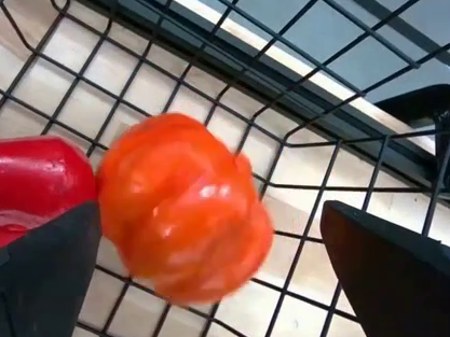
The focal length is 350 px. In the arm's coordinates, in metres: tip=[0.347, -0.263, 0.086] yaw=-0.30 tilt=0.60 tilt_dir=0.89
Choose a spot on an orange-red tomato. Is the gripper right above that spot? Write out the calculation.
Orange-red tomato: at (187, 227)
Where the gripper would land: (203, 221)
Error right in the image ≈ -0.006 m
Error up in the image ≈ -0.002 m
Image right, in the arm's axes = (cos(yaw), sin(yaw)) = (cos(-0.30), sin(-0.30)) = (0.955, -0.296)
Image up, in the arm's axes = (-sin(yaw), cos(yaw)) = (0.296, 0.955)
Move = error right × image right + error up × image up = -0.006 × (0.955, -0.296) + (-0.002) × (0.296, 0.955) = (-0.006, 0.000) m
Goal = tip + move = (0.347, -0.263) + (-0.006, 0.000) = (0.341, -0.263) m
Distance to move = √((-0.006)² + 0.000²) = 0.006 m
Lined up (within 0.02 m)? 0.006 < 0.02, so yes
